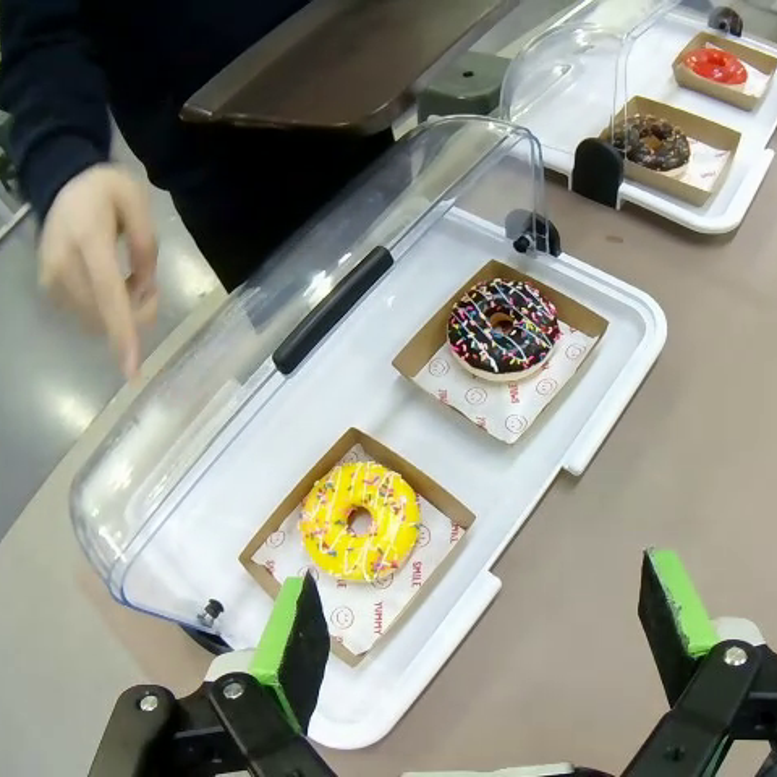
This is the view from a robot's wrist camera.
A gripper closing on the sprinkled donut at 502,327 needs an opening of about 3.5 in.
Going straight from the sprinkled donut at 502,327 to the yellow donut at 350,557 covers 9.2 in.
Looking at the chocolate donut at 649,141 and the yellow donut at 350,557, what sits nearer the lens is the yellow donut.
